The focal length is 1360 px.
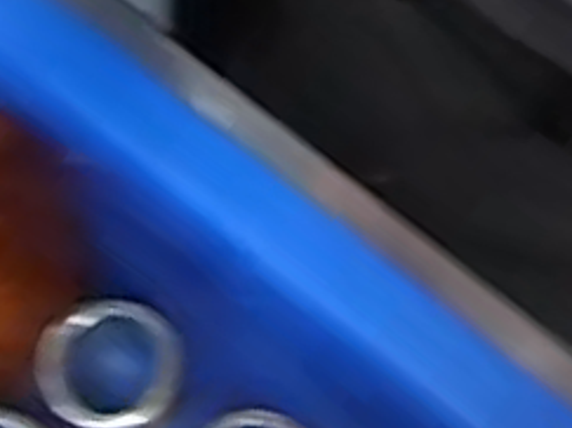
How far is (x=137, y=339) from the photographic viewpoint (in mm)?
244

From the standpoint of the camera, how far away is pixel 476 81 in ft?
1.132

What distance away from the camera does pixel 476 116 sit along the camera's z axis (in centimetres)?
34.6

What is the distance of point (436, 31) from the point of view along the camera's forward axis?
35.2 cm
